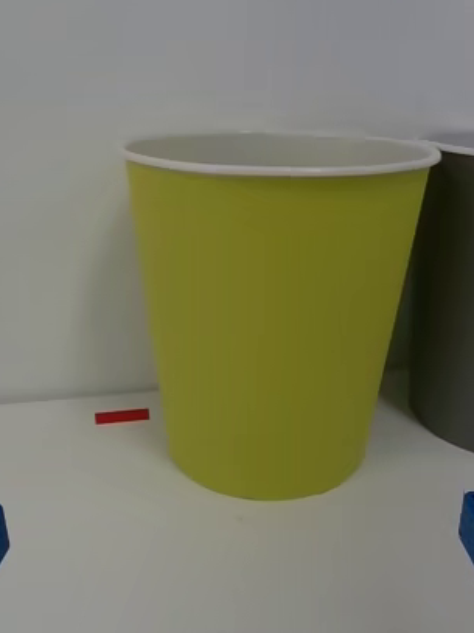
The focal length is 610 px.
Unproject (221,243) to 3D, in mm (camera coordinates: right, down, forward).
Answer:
(-9, -40, 339)

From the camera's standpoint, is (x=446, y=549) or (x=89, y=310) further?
(x=89, y=310)

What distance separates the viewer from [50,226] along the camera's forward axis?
1.632 ft

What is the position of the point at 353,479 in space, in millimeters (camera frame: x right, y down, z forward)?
(86, 120, 444)

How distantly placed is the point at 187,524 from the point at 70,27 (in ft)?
1.191

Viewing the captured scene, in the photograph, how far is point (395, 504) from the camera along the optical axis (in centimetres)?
41.8

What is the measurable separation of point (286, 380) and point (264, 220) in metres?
0.105

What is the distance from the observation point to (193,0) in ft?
1.515

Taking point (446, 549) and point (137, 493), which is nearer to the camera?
point (446, 549)

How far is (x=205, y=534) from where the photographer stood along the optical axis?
39.1cm

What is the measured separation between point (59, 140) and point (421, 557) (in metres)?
0.394

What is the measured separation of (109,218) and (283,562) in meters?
0.299

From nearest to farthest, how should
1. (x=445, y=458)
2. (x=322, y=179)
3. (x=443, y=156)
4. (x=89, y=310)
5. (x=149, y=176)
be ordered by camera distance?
(x=322, y=179) < (x=149, y=176) < (x=443, y=156) < (x=445, y=458) < (x=89, y=310)

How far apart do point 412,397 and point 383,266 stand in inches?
8.14

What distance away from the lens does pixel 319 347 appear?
14.61 inches

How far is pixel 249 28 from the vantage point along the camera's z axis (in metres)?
0.476

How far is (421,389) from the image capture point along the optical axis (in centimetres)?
51.2

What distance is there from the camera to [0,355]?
0.530 meters

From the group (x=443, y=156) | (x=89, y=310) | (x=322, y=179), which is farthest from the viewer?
(x=89, y=310)

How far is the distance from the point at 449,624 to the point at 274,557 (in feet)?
0.349

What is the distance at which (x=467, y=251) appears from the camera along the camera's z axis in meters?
0.424

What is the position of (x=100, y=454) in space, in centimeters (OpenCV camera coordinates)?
(-10.7, 10.8, 47.3)

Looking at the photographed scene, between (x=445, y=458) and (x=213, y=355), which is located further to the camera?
(x=445, y=458)
